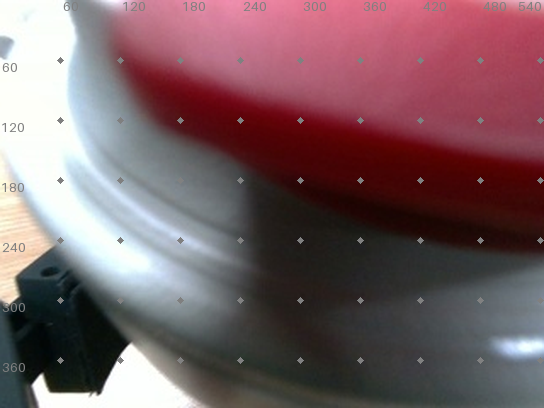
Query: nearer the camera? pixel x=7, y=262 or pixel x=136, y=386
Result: pixel x=136, y=386
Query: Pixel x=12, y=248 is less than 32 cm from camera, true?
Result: yep
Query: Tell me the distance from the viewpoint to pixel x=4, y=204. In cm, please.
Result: 20.8 cm
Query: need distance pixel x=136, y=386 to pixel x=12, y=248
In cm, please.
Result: 10.0 cm
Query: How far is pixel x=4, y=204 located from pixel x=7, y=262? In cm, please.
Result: 4.0 cm
